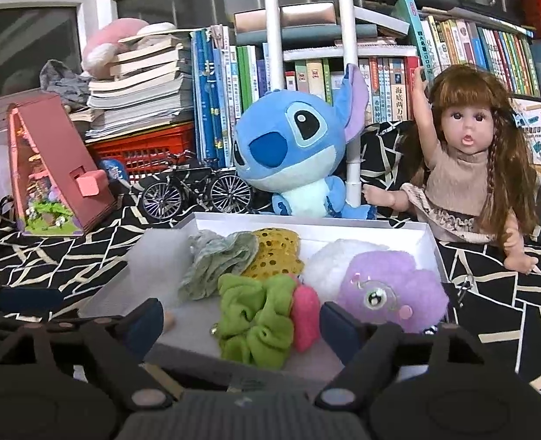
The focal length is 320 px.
Query: Along the viewing direction, how far away is the point at x=426, y=217? Reply in plain English.
Result: The point at x=426, y=217 appears at a camera distance of 379 millimetres.
Query: Does the point at x=168, y=175 or the point at x=61, y=82 sit farther from the camera? Reply in plain English.
Result: From the camera's viewpoint, the farther of the point at x=168, y=175 and the point at x=61, y=82 is the point at x=61, y=82.
Query: how far away is the point at x=61, y=82 from the point at x=35, y=143
Reply in plain English.
Result: Between the point at x=35, y=143 and the point at x=61, y=82, the distance is 268 millimetres.
